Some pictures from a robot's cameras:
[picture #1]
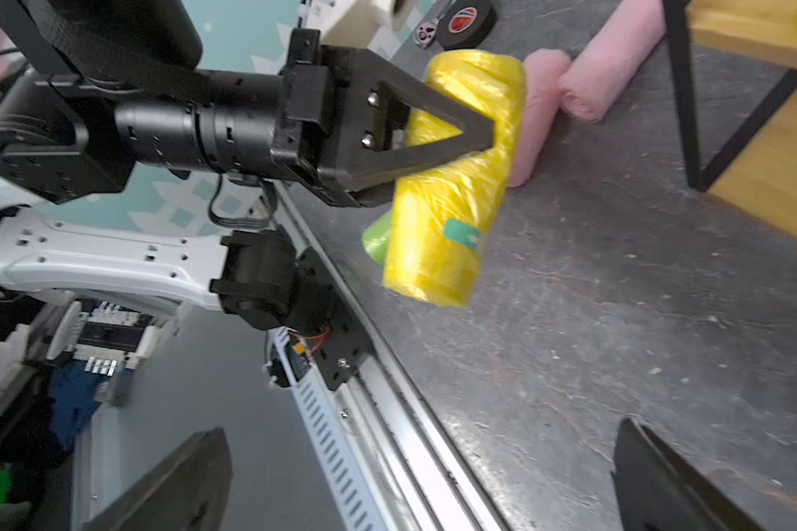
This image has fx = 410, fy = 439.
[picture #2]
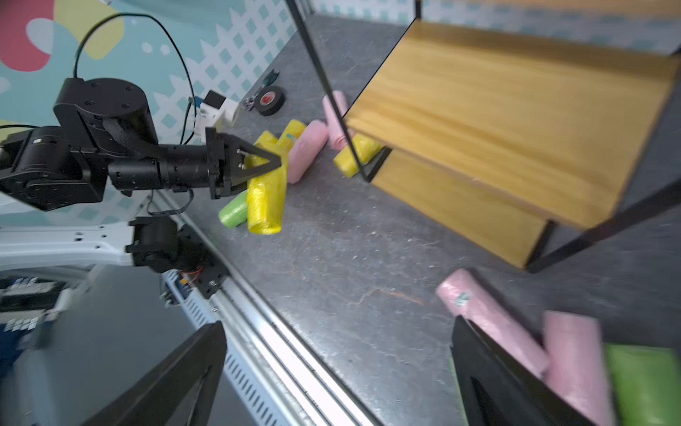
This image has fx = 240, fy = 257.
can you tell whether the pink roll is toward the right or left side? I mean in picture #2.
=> right
